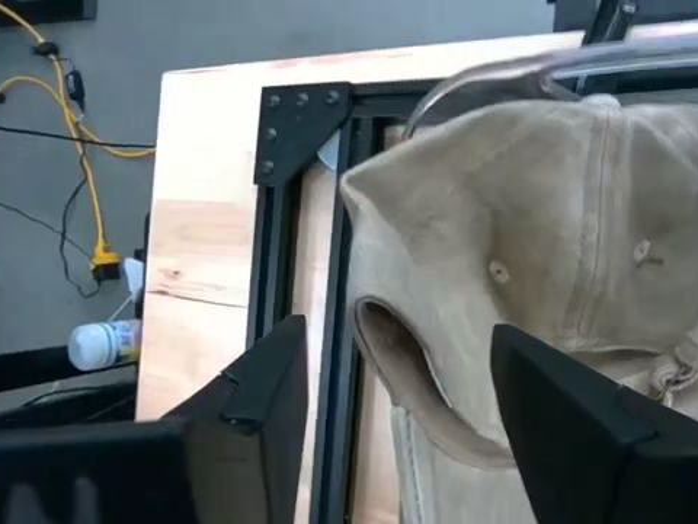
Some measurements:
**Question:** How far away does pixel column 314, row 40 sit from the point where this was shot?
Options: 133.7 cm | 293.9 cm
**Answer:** 133.7 cm

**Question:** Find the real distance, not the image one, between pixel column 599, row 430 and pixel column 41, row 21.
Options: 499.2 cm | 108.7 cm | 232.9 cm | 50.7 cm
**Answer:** 232.9 cm

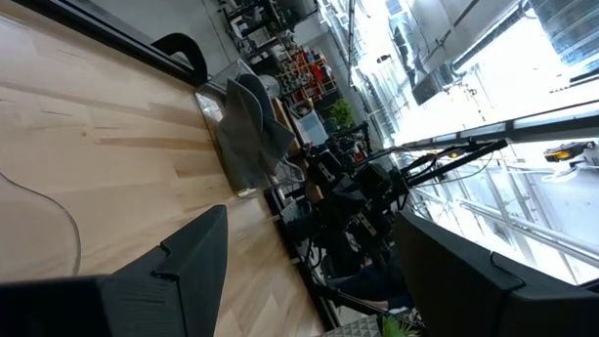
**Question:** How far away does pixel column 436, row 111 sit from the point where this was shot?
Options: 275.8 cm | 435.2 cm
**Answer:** 435.2 cm

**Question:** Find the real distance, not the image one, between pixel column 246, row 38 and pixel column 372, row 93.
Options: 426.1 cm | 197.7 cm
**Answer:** 197.7 cm

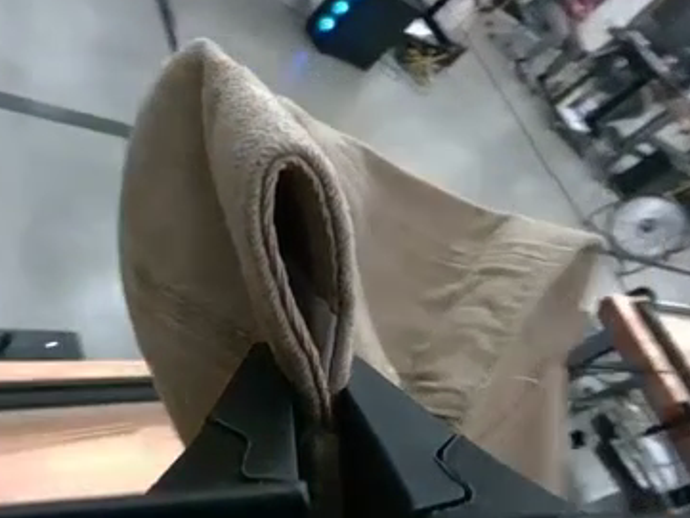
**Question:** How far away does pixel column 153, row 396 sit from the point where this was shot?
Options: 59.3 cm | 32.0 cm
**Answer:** 59.3 cm

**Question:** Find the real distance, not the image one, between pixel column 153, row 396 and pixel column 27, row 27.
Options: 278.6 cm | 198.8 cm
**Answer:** 198.8 cm

